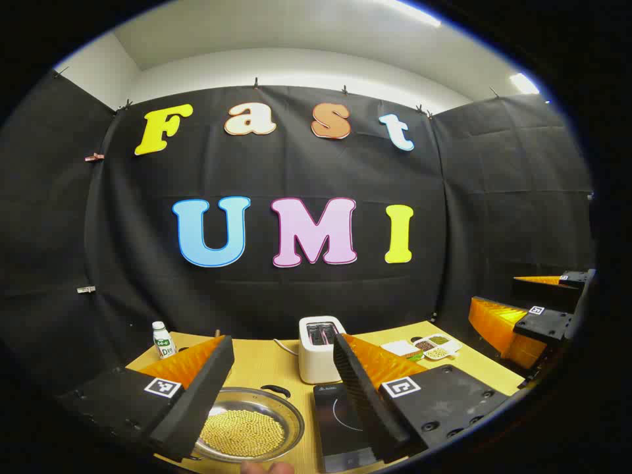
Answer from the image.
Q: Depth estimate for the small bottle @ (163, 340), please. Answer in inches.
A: 16.4
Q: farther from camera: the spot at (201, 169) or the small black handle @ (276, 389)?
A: spot at (201, 169)
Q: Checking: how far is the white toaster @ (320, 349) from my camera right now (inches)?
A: 17.5
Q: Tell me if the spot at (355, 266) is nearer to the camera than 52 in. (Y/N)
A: Y.
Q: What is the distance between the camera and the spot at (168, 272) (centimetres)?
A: 74.2
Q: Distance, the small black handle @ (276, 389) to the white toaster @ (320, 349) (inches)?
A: 7.7
